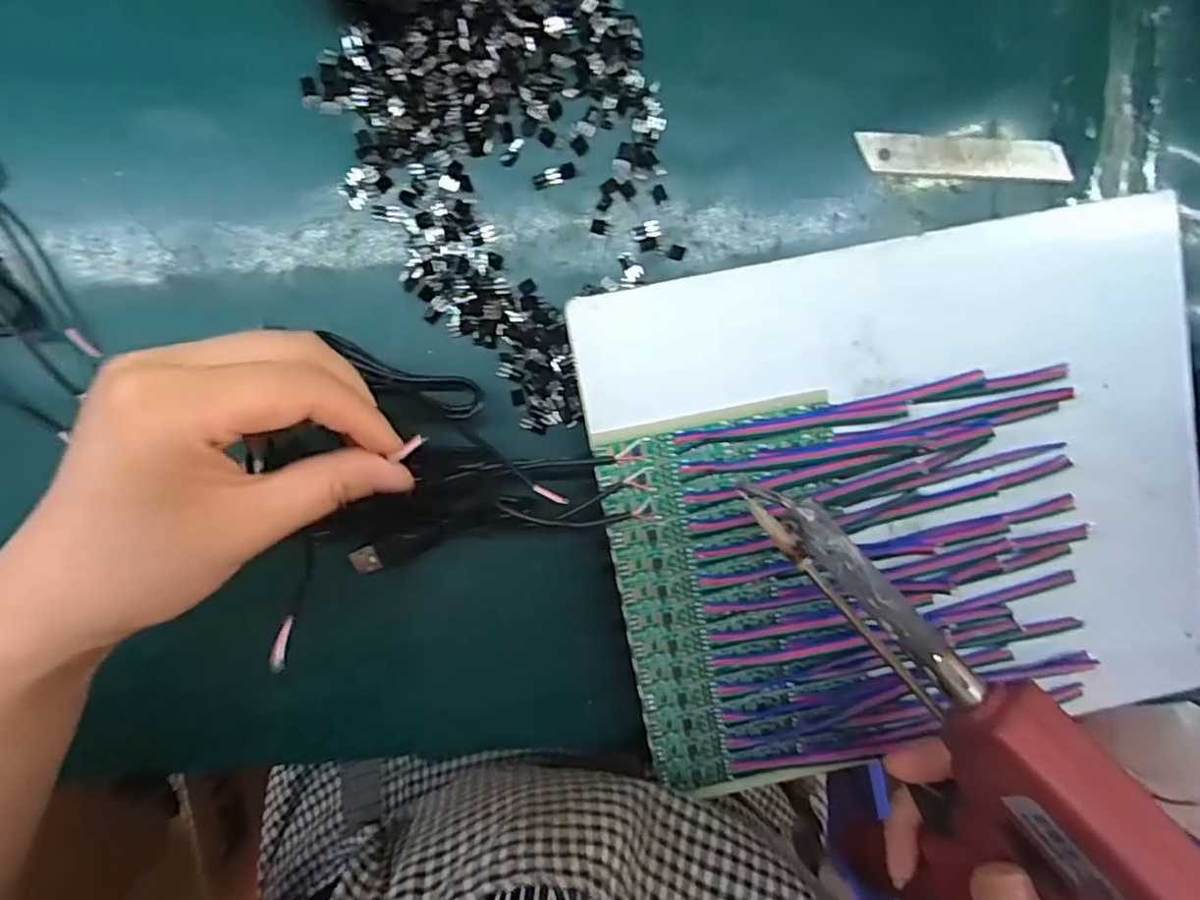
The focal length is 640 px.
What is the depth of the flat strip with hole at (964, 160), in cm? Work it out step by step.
Edges: (859, 152), (1067, 162)
Actual size ~ 9.4 cm
Size in the image = sqrt((1067 - 859)**2 + (162 - 152)**2) = 208 px
Distance from the camera = focal length * actual size / size in the image = 640 * 9.4 / 208 = 28.9 cm
